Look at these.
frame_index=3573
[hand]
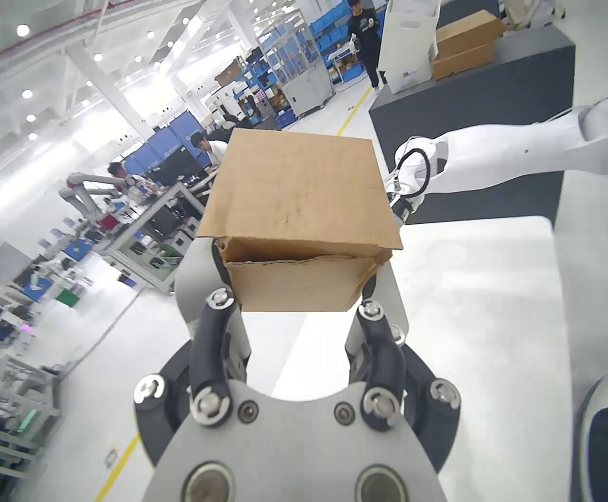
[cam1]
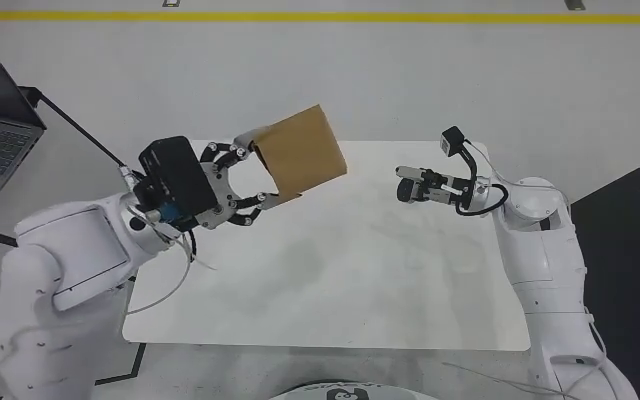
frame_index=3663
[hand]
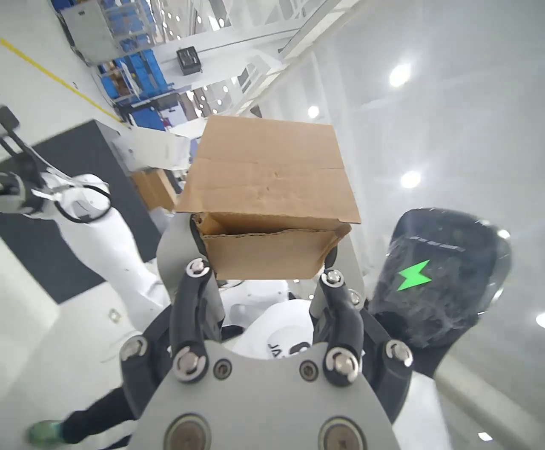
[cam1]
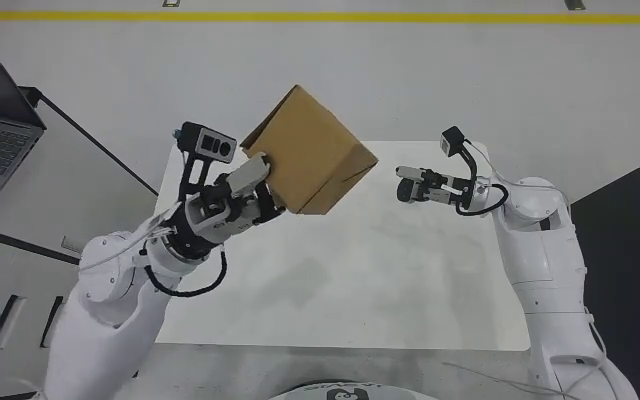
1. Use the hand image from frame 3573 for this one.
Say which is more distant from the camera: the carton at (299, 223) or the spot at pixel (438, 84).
The spot at pixel (438, 84)
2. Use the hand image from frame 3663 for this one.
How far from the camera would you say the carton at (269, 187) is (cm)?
~9.9 cm
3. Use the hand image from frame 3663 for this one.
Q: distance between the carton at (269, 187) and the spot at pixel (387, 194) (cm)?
~724.3 cm
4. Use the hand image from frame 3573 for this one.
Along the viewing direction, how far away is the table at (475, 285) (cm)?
~53.0 cm
